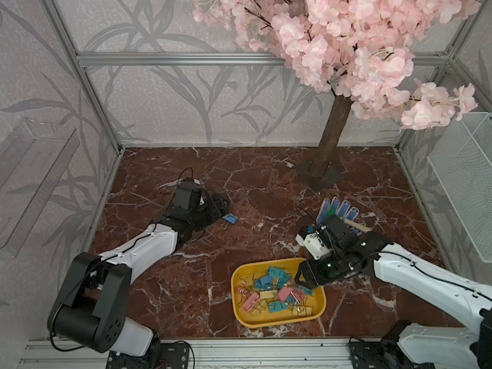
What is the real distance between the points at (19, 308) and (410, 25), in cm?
108.2
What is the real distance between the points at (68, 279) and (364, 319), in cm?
73.7
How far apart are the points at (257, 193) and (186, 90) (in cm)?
45.2
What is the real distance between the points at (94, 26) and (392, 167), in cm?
114.2
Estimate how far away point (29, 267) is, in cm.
78.9
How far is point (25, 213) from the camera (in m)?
0.600
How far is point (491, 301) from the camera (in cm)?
43.7
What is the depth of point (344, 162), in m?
1.179
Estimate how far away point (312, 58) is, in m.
0.535
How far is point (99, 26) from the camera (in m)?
0.900
